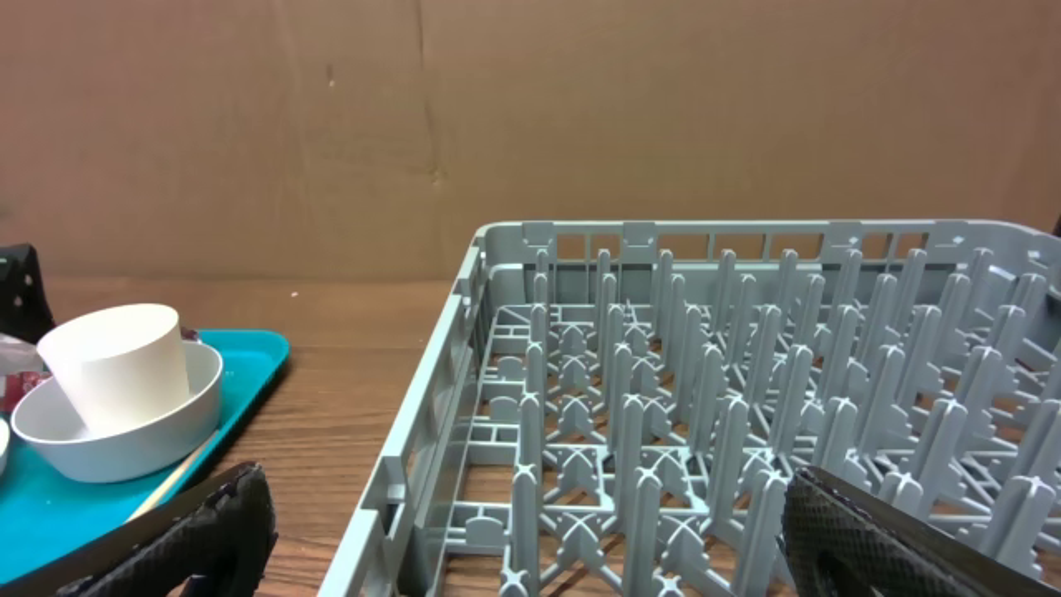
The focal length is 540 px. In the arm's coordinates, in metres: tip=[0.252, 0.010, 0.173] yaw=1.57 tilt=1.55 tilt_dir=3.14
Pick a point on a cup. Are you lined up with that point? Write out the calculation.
Cup: at (115, 364)
Where the gripper would land, going straight down: below the image
Gap right in the image: about -0.255 m
Gap up in the image: about 0.206 m
Image right, in the arm's axes = (cos(yaw), sin(yaw)) = (cos(1.57), sin(1.57)) = (0.001, 1.000)
Image up, in the arm's axes = (-sin(yaw), cos(yaw)) = (-1.000, 0.001)
Move = gap right * image right + gap up * image up = -0.255 * (0.001, 1.000) + 0.206 * (-1.000, 0.001) = (-0.206, -0.255) m
New position = tip + move = (0.252, 0.010) + (-0.206, -0.255) = (0.046, -0.245) m
Distance to move = sqrt((-0.206)^2 + (-0.255)^2) = 0.328 m
Lined up (within 0.02 m)? 0.328 >= 0.02, so no
